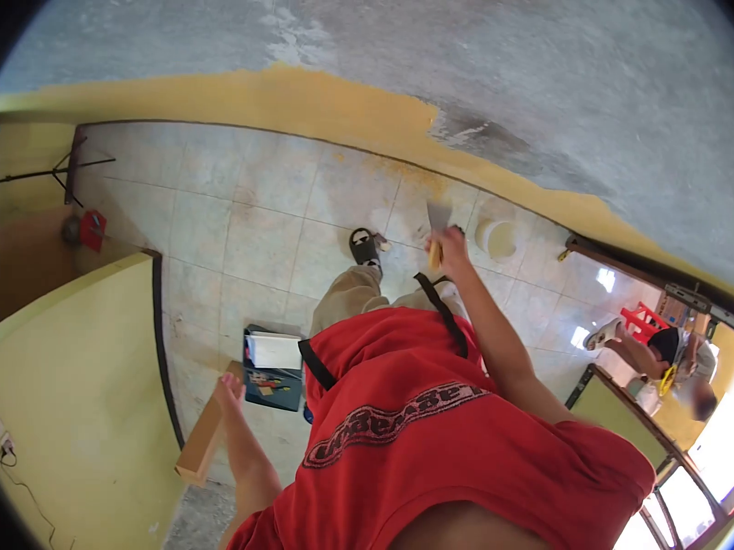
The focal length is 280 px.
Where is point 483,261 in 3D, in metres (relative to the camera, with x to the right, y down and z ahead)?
(0.635, -0.076, 1.443)

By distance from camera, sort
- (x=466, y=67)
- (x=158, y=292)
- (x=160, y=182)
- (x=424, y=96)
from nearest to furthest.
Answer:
(x=466, y=67) → (x=424, y=96) → (x=160, y=182) → (x=158, y=292)

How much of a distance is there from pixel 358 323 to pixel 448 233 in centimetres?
28.6

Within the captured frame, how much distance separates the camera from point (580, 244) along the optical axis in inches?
56.14

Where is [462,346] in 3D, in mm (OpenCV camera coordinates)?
(159, 120, 442)

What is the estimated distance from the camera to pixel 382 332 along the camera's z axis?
18.22 inches

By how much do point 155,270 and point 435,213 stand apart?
1.691 meters

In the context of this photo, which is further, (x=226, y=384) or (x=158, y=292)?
(x=158, y=292)

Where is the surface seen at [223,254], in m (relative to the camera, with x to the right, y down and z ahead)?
(-0.801, -0.114, 1.427)

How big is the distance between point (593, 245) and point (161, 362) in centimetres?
323.2

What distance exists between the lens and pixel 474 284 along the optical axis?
1.799ft

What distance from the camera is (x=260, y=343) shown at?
149.3 centimetres

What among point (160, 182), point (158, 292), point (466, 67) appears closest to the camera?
point (466, 67)

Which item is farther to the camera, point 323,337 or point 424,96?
point 323,337

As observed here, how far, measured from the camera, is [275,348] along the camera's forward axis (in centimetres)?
152.4

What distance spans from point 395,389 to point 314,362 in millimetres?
172

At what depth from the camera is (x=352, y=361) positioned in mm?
422

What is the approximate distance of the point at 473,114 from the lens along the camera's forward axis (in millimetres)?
389

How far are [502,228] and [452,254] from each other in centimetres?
82.2

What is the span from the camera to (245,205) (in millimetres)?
1347

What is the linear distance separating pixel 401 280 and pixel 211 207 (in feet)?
3.606

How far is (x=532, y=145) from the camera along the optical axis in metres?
0.422

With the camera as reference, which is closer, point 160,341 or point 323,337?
point 323,337
